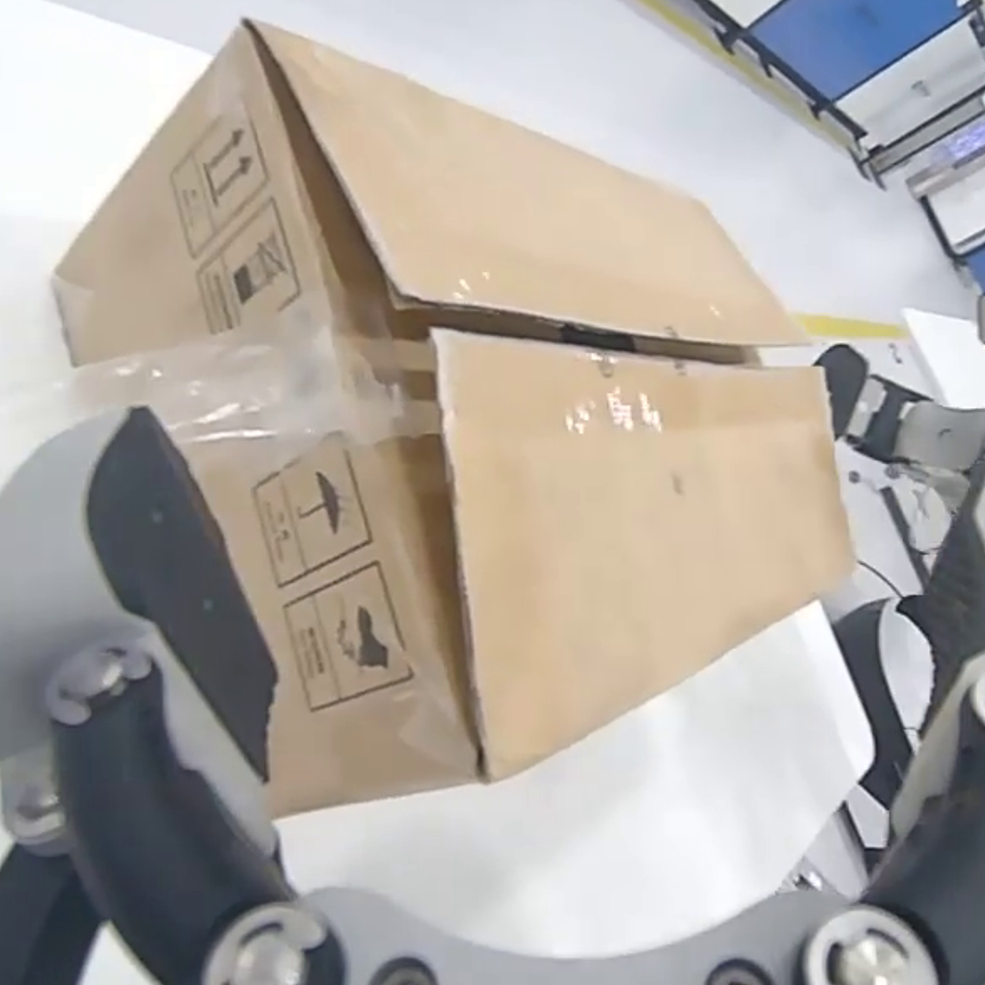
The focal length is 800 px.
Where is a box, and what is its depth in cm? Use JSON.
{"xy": [594, 498], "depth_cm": 26.1}
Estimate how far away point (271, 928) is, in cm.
6.1
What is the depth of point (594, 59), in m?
2.675
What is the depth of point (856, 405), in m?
0.486
